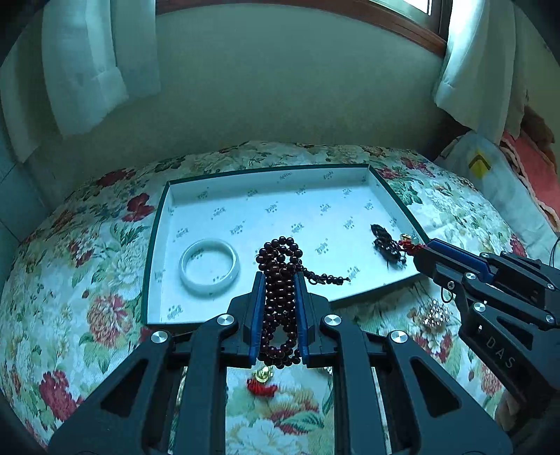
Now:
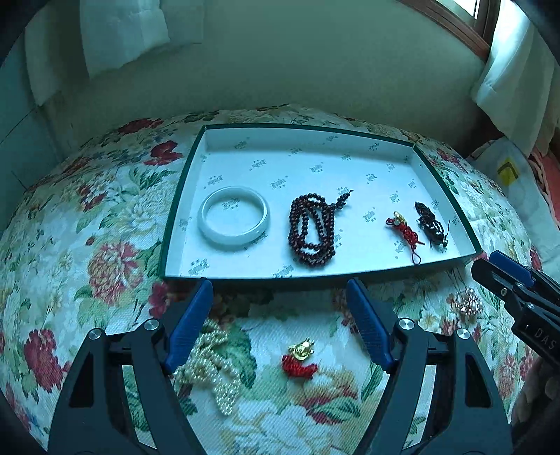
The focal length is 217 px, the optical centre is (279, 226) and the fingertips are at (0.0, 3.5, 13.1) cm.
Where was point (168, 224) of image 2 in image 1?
[145, 278]
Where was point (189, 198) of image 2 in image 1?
[161, 252]
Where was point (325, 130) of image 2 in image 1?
[278, 169]
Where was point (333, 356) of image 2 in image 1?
[292, 377]
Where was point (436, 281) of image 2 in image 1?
[395, 299]
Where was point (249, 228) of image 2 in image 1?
[223, 275]
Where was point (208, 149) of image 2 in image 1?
[174, 203]
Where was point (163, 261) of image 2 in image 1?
[145, 310]
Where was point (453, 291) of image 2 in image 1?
[415, 305]
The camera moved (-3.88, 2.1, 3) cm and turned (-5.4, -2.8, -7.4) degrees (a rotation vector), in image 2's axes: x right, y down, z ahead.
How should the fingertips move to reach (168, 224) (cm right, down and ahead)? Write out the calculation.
Match in image 1: (145, 278)
Lens distortion: too large to triangulate
Depth by eye ≈ 15.6 cm
Right of the camera ≈ -8.9 cm
Down from the camera ≈ -0.1 cm
Offset = (right, down, depth) - fingertips = (-8.9, -0.1, 15.6) - (0.0, 3.5, 13.1) = (-8.9, -3.6, 2.5) cm
Between the fingers? no
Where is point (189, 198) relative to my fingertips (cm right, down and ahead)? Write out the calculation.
Match in image 1: (161, 252)
Lens distortion: too large to triangulate
Depth by eye ≈ 20.6 cm
Right of the camera ≈ -9.3 cm
Down from the camera ≈ -2.8 cm
Offset = (right, down, depth) - fingertips = (-9.3, -2.8, 20.6) - (0.0, 3.5, 13.1) = (-9.3, -6.3, 7.5) cm
Between the fingers? no
